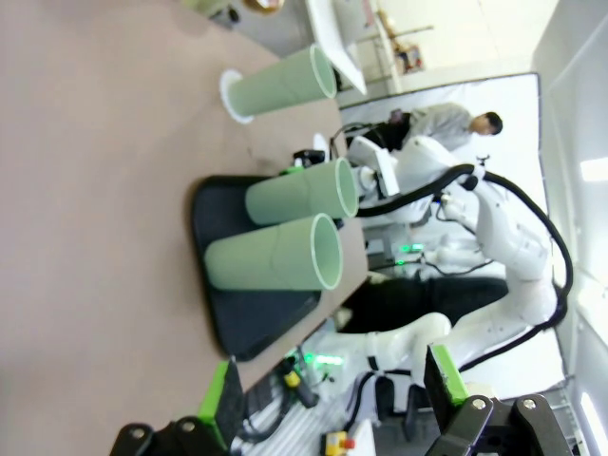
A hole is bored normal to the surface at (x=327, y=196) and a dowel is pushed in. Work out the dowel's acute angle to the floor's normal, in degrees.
85

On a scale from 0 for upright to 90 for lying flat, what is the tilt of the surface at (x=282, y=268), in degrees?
3

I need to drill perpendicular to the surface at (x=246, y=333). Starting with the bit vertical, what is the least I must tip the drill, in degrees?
0

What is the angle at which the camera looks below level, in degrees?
26

